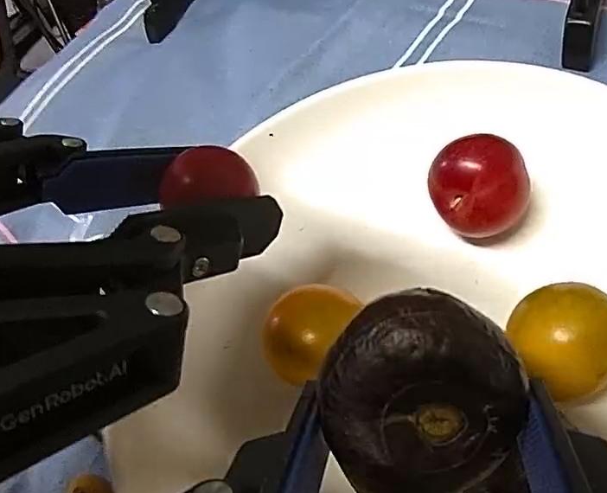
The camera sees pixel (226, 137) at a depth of 29.7 cm.
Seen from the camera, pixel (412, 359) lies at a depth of 9.7 cm.
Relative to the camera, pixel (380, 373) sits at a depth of 9.9 cm.
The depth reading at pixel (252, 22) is 36.7 cm.
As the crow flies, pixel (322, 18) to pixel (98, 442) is 28.9 cm.
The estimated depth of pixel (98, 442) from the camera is 22.1 cm.
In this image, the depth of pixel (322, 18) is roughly 34.0 cm.
